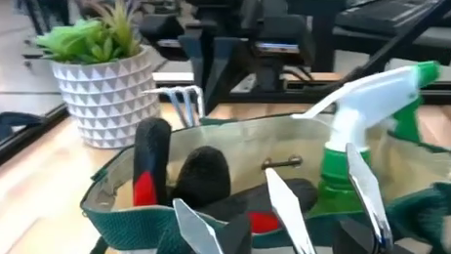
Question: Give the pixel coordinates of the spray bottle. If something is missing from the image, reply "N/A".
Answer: 361,129

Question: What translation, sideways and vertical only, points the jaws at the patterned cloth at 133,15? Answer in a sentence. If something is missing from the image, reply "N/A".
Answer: N/A

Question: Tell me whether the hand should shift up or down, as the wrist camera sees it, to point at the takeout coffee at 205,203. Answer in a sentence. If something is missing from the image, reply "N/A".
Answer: N/A

